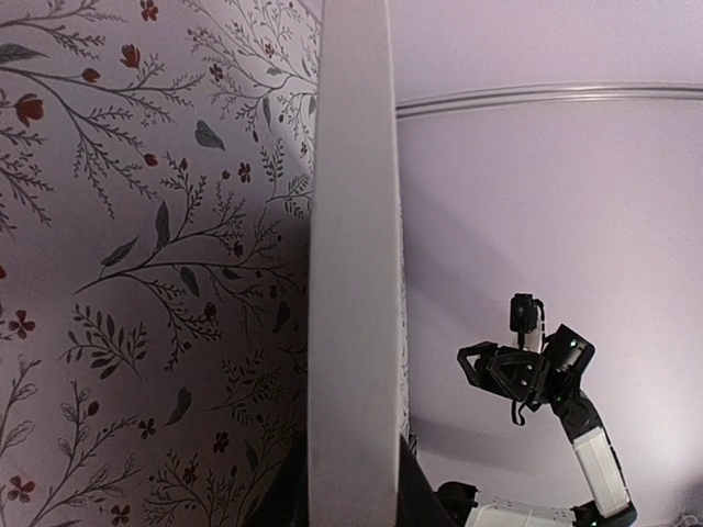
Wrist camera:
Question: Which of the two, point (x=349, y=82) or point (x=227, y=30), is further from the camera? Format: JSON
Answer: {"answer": "point (x=227, y=30)"}

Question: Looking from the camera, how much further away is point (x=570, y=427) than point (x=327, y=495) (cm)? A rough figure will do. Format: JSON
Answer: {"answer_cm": 39}

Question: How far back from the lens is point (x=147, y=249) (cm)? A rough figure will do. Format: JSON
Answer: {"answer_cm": 19}

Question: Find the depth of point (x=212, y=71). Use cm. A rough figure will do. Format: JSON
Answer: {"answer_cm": 24}

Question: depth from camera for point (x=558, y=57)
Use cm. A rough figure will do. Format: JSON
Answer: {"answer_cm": 53}

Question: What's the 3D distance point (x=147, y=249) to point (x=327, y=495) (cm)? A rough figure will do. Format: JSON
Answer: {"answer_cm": 17}

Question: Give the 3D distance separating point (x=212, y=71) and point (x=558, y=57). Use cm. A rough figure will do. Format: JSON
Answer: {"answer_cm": 60}

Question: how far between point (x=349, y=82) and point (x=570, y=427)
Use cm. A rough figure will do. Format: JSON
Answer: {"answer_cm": 58}

